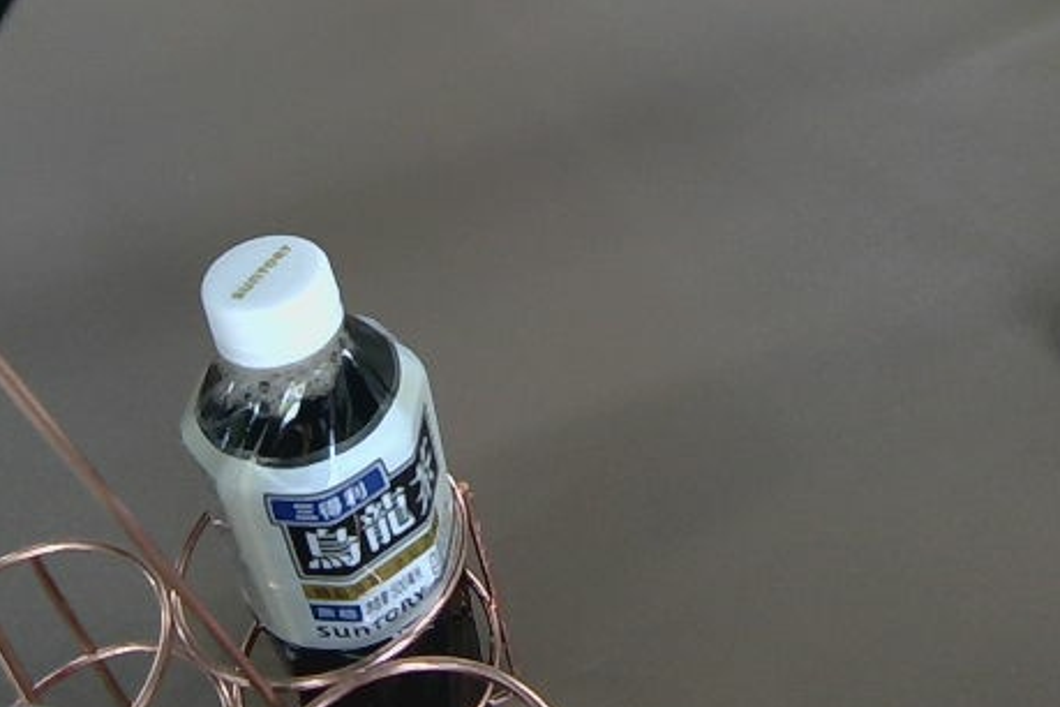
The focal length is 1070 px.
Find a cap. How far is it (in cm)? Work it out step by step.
Location: (273, 308)
Edges: (209, 319), (335, 283)
Apparent span = √((335 - 209)² + (319 - 283)²) = 131 px
Physical span ≈ 2.9 cm
Distance = focal length · physical span / apparent span = 1070 · 2.9 / 131 = 23.7 cm
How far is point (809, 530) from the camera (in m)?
0.413
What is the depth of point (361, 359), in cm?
26.1
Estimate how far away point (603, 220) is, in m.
0.600
